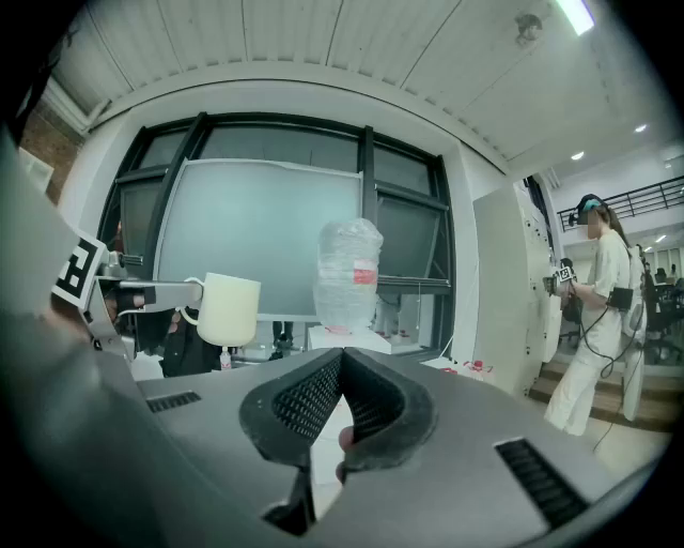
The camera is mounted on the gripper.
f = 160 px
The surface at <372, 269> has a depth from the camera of 0.62 m.
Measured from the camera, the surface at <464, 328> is 1.19 m away.
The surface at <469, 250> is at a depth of 1.23 m.
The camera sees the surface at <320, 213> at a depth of 1.23 m.
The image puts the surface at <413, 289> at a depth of 1.29 m.
